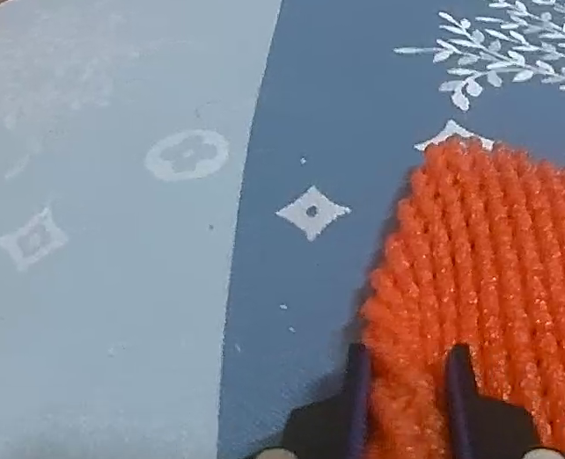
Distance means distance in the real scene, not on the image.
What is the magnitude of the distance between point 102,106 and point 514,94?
194 millimetres

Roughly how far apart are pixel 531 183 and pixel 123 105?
18.5 centimetres

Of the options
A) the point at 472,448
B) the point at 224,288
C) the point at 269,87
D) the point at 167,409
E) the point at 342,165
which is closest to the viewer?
the point at 472,448

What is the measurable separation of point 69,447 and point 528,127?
0.205m

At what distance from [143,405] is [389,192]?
0.109 meters

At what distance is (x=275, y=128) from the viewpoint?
22.1 cm

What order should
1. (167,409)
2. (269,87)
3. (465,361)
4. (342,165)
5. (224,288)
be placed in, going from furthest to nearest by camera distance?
(269,87) → (342,165) → (224,288) → (167,409) → (465,361)

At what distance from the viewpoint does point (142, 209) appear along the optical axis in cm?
19.5

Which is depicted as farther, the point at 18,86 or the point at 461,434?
the point at 18,86

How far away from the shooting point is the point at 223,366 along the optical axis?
0.147m

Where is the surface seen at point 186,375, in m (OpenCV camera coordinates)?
(-0.028, 0.040, 0.147)

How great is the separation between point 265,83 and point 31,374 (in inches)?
6.36

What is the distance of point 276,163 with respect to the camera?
0.671 ft

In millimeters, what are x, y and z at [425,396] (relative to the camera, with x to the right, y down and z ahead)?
(30, 37, 111)

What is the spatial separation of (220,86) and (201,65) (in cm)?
2.6

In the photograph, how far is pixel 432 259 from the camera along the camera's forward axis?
14.7 centimetres

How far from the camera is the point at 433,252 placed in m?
0.149

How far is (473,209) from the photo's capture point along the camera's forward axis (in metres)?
0.156

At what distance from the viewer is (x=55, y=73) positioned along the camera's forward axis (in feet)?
0.930

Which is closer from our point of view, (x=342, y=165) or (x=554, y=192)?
(x=554, y=192)

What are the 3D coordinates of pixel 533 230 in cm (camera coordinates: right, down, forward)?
(7.3, 0.0, 14.6)

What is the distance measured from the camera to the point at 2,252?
18.9 centimetres

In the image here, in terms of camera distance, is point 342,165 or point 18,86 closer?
point 342,165
